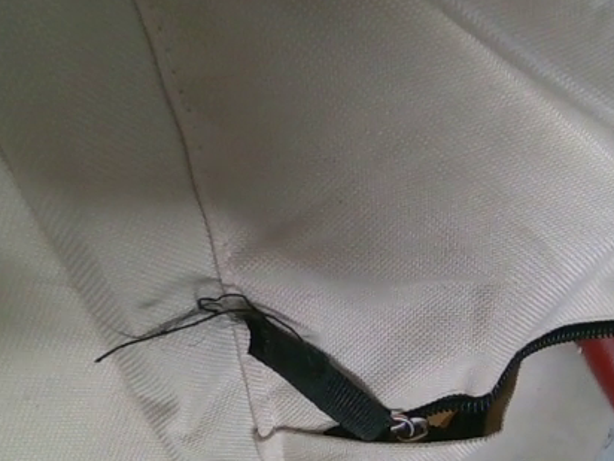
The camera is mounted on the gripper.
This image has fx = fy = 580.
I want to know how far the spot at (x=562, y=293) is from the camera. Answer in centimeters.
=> I'd estimate 13.4 centimeters.
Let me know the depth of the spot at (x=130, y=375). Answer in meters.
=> It's about 0.117 meters away.
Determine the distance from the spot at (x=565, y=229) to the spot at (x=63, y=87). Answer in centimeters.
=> ~10.5 centimeters
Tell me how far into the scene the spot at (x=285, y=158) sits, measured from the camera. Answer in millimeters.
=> 110 millimeters or so.
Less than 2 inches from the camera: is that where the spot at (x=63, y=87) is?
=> no
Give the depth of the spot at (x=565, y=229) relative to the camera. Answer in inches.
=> Roughly 5.1 inches from the viewpoint.
